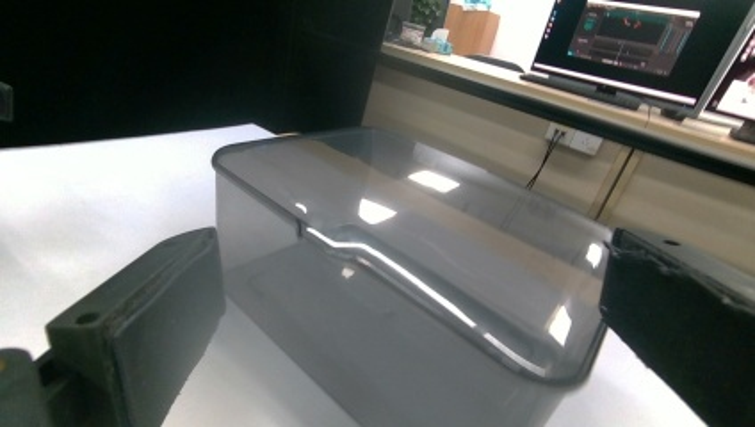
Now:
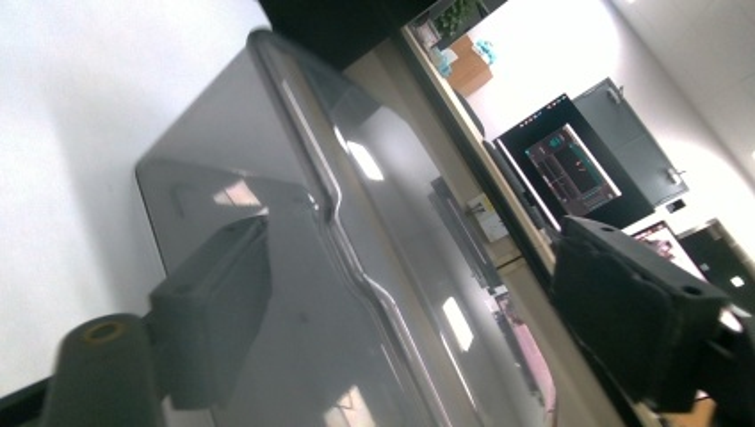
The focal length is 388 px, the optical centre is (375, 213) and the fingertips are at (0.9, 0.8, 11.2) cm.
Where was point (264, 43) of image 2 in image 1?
[220, 158]
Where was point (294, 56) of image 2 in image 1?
[253, 148]
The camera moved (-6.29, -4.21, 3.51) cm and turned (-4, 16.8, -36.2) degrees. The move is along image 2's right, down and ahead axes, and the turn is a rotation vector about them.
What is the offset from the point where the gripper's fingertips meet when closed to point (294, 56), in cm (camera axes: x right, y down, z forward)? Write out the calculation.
Same point in image 1: (253, 148)
Lens distortion: small
With the camera's turn undone = (253, 148) rotated by (4, -16.8, 36.2) degrees = (200, 4)
Parallax in x = 200 - 294 = -94 px
Pixels from centre = 200 - 375 = -175 px
Depth = (focal length × move right - pixels from centre × move ahead) / parallax = (388 × (-6.29) - (-175) × 3.51) / (-94) = (-2440.52 - (-614.25)) / (-94) = -1826.27 / (-94) = 19.4 cm
Right of the camera = (x - centre x) × depth / focal length = (294 - 375) × 19.4 / 388 = -4.0 cm
Down from the camera = (y - centre y) × depth / focal length = (56 - 213) × 19.4 / 388 = -7.8 cm
Offset = (right, down, depth) - fingertips = (-4.0, -7.8, 19.4) - (0.9, 0.8, 11.2) = (-4.9, -8.6, 8.2) cm
Between the fingers? no
